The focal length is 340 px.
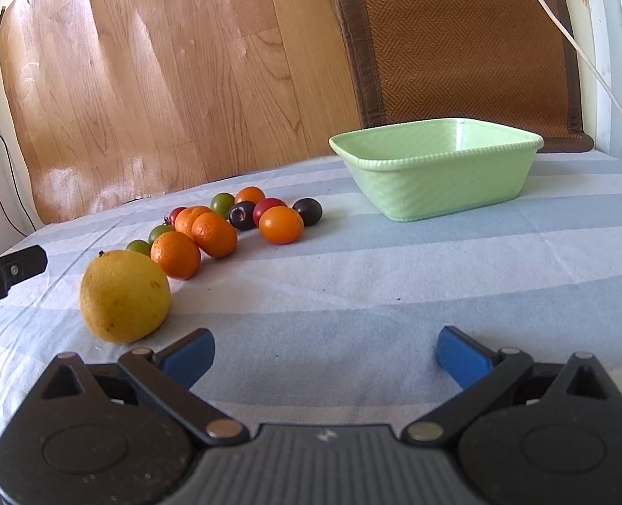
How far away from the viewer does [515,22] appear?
0.354 m

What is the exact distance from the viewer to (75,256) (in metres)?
0.365

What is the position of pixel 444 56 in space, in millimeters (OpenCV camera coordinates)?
(191, -285, 407)

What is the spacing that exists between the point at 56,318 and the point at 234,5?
48.6cm

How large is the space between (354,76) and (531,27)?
0.304m

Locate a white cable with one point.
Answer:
[574, 45]

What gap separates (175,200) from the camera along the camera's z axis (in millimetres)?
494

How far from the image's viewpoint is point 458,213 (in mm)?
256

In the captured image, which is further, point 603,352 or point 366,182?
point 366,182

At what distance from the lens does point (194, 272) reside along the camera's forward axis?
0.826 ft

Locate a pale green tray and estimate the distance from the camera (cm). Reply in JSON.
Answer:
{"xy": [437, 170], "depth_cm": 22.6}

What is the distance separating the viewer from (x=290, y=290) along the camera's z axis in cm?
21.4

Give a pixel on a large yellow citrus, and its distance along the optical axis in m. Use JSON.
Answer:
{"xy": [125, 296], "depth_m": 0.178}

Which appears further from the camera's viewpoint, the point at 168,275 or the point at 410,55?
the point at 410,55

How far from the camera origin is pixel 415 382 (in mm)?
135

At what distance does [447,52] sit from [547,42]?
0.183 m

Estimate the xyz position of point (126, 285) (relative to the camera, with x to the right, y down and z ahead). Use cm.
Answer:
(-10.9, 2.0, 18.0)

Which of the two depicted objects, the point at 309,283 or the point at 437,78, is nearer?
the point at 309,283

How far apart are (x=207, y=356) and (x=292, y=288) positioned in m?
0.104

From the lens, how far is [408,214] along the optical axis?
25.5 cm
